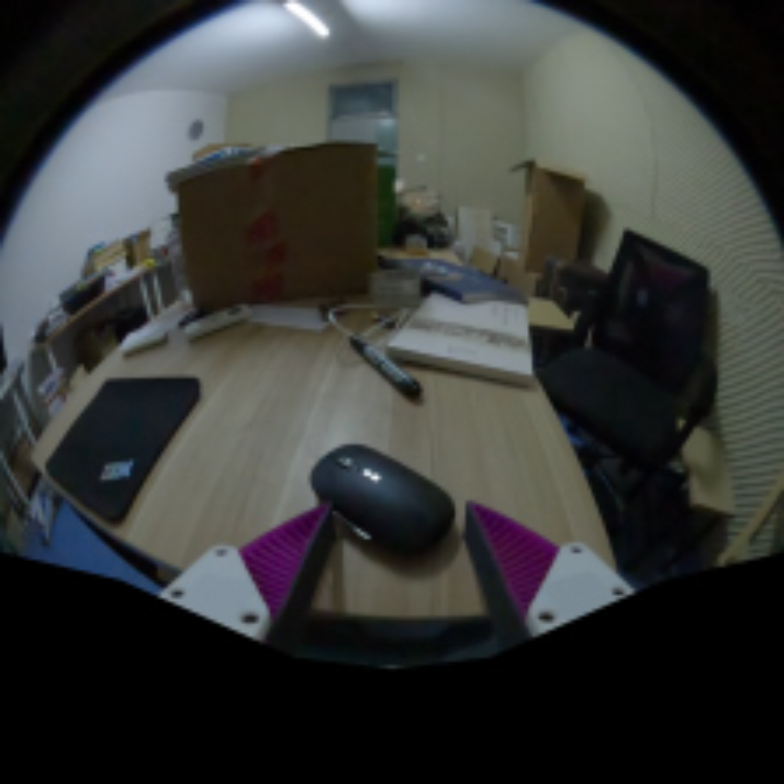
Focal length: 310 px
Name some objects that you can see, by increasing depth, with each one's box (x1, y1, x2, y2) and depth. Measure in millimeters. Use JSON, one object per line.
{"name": "black computer mouse", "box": [312, 444, 455, 553], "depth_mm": 176}
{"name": "black marker pen", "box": [350, 336, 420, 399], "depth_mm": 344}
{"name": "white book", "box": [385, 294, 536, 385], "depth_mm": 375}
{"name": "brown cardboard box", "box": [178, 144, 378, 312], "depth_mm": 473}
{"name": "blue book", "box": [378, 256, 528, 304], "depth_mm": 559}
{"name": "brown cardboard box", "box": [511, 161, 588, 273], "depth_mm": 1572}
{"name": "brown cardboard box", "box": [497, 252, 539, 298], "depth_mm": 2066}

